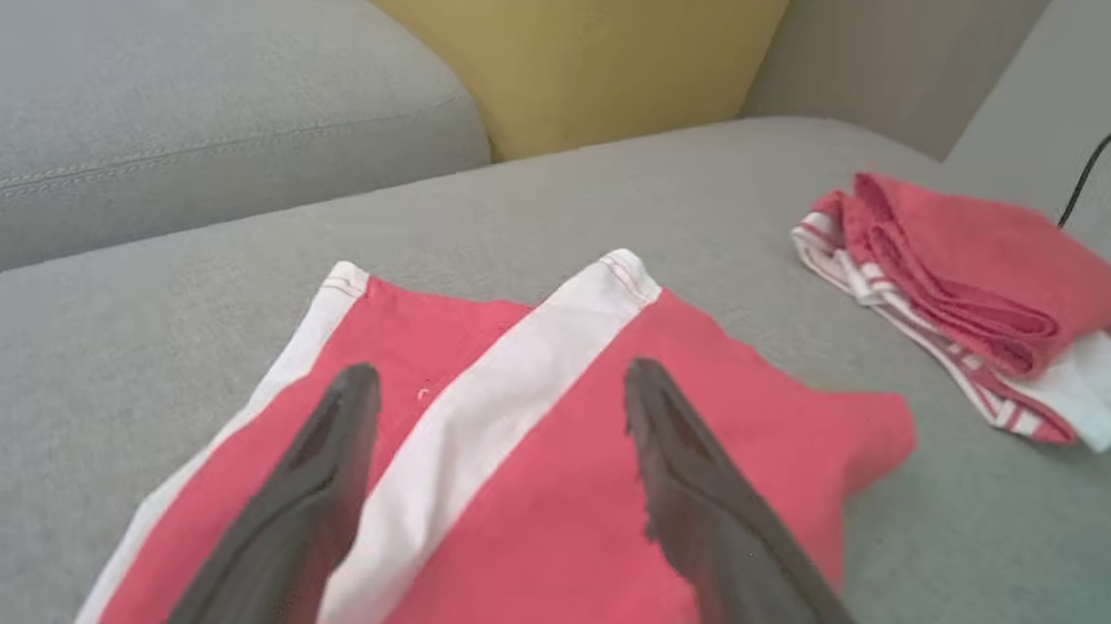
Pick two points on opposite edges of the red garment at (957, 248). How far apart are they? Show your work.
Real size ≈ 13.3 cm
Endpoints: (856, 176), (1079, 336)
Size in the image = √((1079 - 856)² + (336 - 176)²) = 274 px
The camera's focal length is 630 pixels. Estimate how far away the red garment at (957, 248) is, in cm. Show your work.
Distance = focal length × real size / size in the image = 630 × 13.3 / 274 = 30.6 cm
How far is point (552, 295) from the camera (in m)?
0.275
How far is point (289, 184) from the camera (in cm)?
47.5
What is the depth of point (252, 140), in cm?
45.7
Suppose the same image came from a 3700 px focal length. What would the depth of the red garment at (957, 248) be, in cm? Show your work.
Distance = focal length × real size / size in the image = 3700 × 13.3 / 274 = 179.6 cm
